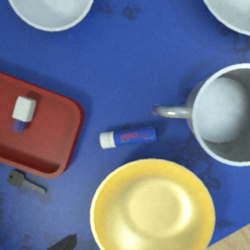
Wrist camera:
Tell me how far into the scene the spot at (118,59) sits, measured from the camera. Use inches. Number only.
12.3

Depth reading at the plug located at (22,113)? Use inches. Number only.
12.6

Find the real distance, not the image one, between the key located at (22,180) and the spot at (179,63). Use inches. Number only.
9.4

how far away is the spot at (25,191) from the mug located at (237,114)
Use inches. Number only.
11.0

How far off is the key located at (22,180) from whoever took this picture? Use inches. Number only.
13.6

